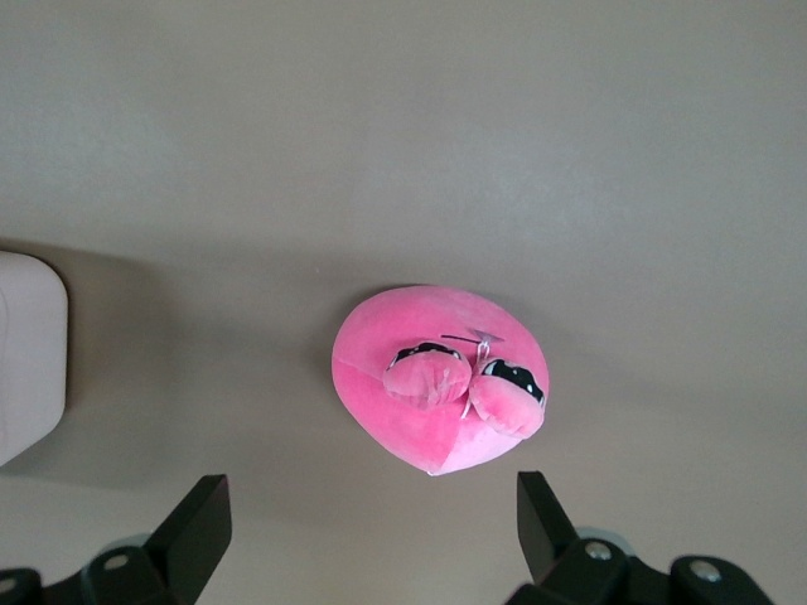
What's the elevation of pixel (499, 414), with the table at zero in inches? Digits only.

7.2

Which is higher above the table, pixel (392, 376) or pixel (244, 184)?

pixel (392, 376)

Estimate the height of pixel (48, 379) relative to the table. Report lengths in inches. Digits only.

1.7

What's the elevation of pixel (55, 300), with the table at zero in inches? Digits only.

1.3

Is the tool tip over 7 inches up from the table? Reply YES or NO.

YES

